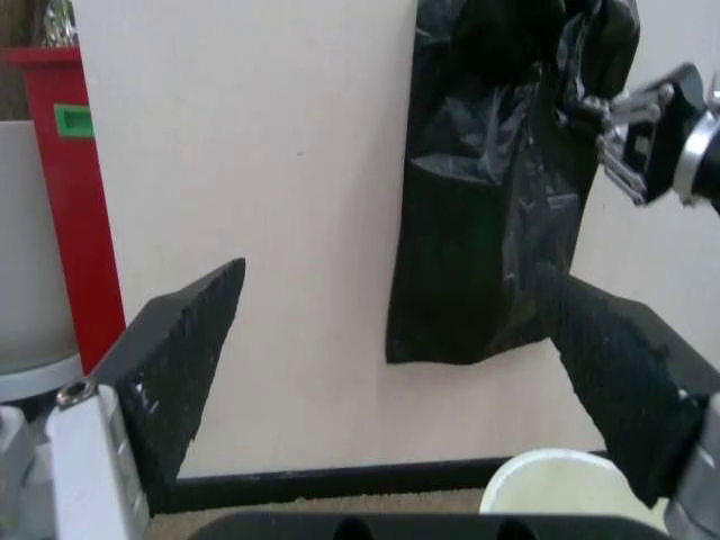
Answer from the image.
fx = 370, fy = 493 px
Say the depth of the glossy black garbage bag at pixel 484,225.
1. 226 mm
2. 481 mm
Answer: 2.
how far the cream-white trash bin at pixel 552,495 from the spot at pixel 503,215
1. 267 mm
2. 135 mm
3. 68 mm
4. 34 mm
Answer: 1.
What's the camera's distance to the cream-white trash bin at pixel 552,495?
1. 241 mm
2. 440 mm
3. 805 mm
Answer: 2.
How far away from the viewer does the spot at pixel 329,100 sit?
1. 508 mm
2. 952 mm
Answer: 1.
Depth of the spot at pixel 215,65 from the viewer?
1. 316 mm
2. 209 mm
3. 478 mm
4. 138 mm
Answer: 3.
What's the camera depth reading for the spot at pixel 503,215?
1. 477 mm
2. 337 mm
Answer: 1.
